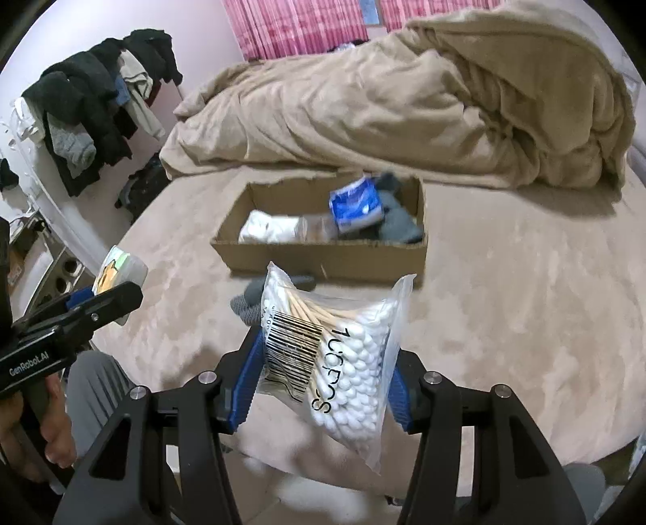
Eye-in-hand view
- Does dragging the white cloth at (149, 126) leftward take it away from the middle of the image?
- yes
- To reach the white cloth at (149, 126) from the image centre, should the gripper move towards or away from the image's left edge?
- towards
